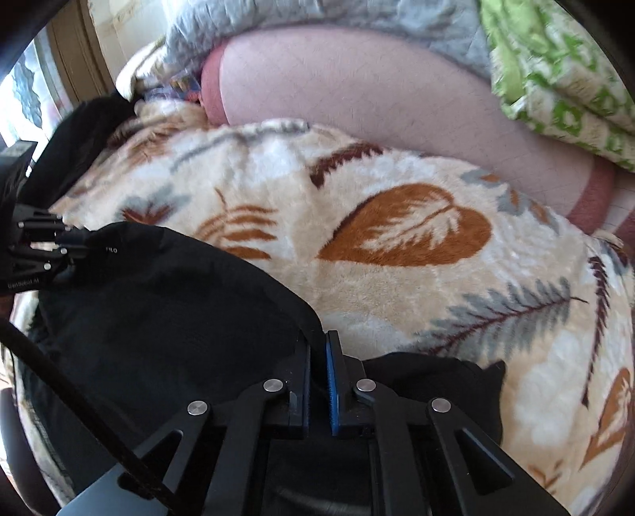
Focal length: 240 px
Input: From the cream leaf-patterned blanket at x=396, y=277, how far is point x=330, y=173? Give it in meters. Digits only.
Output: 0.137
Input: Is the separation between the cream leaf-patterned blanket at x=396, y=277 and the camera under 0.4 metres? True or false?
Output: True
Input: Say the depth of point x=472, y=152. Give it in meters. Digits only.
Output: 0.243
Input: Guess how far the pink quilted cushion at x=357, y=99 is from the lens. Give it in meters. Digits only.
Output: 0.267
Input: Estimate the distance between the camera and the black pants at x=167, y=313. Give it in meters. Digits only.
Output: 0.133
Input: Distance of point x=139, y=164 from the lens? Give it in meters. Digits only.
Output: 0.324
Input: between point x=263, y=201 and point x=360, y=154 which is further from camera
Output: point x=360, y=154
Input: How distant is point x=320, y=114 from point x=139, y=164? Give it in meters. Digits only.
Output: 0.328
